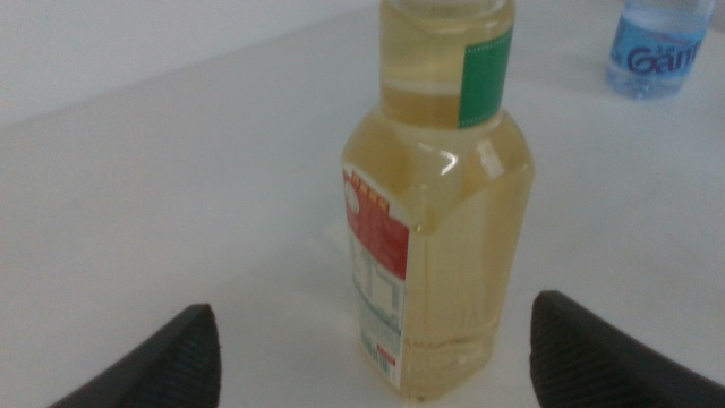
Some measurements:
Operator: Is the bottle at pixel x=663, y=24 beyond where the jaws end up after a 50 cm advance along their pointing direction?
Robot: nope
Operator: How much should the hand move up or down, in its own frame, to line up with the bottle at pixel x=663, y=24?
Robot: 5.3 cm up
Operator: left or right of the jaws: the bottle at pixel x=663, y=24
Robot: right
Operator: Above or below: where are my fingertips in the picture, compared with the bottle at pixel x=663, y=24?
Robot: below
